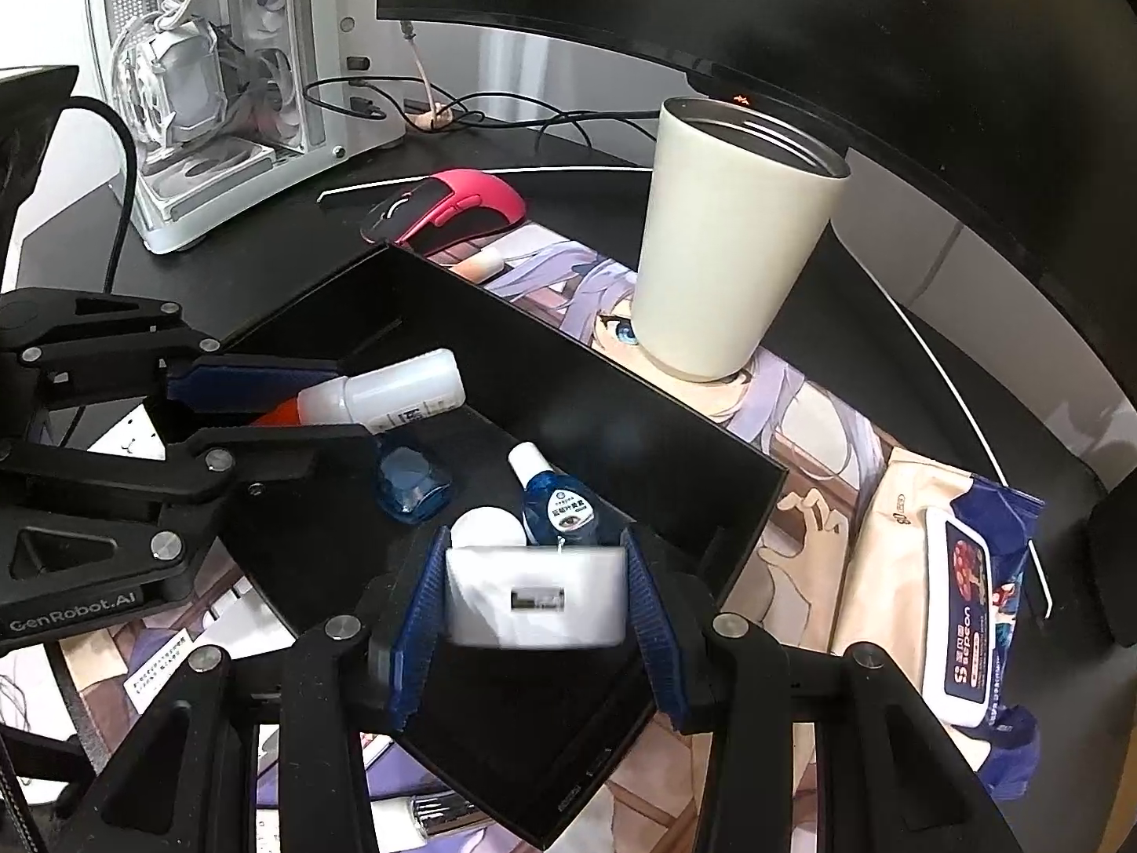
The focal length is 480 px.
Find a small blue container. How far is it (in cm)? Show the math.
Location: (413, 488)
Edges: (377, 474), (449, 500)
Size in the image = √((449 − 377)² + (500 − 474)²) = 77 px
Actual size ≈ 3.1 cm
Depth = focal length × actual size / size in the image = 480 × 3.1 / 77 = 19.3 cm
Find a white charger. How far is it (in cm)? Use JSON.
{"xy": [537, 598], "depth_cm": 10.3}
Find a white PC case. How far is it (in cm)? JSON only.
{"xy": [202, 68], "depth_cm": 25.2}
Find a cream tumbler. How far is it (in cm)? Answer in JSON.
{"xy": [727, 249], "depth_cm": 17.1}
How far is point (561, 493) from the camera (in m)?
0.177
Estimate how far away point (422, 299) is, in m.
0.193
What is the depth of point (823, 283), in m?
0.320
